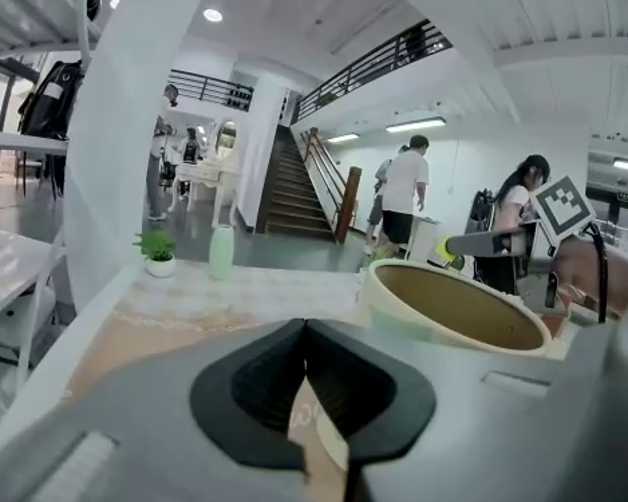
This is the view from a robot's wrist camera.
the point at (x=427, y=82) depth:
1.860 m
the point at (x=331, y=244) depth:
3.170 m
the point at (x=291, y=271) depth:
0.605 m
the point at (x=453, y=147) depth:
2.690 m
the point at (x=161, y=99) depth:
0.532 m
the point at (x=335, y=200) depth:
3.529 m
